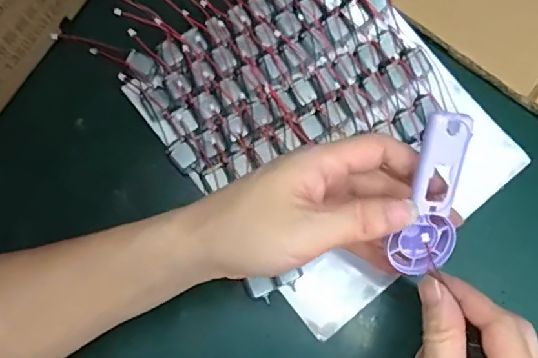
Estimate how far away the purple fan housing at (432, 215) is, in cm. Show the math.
Opposite edges: (465, 114), (411, 277)
True size: about 9.3 cm
Size in pixels = sqrt((465 - 411)^2 + (277 - 114)^2) = 172 px
Focal length: about 500 px
Distance = focal length * true size / size in pixels = 500 * 9.3 / 172 = 27.0 cm
